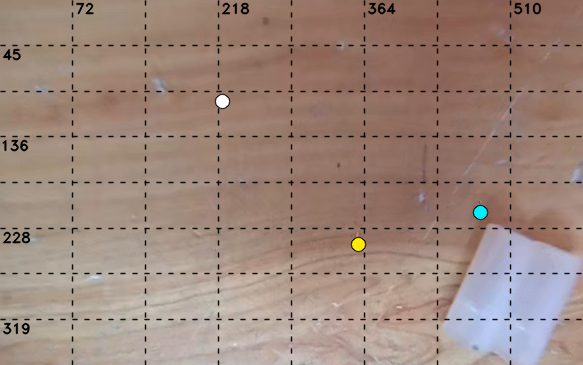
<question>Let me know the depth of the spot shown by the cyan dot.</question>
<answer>~153mm</answer>
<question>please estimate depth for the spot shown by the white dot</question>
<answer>~155mm</answer>
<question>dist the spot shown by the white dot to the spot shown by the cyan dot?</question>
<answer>~89mm</answer>
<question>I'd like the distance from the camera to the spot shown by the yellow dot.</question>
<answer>~154mm</answer>
